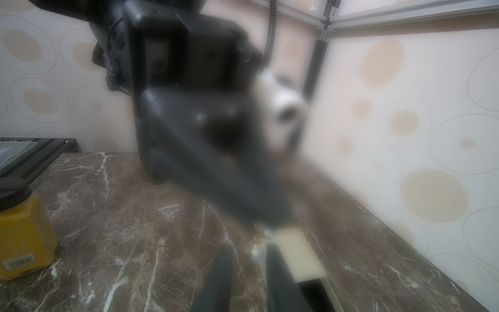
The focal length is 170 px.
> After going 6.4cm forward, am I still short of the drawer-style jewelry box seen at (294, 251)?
yes
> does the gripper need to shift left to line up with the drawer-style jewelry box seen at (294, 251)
no
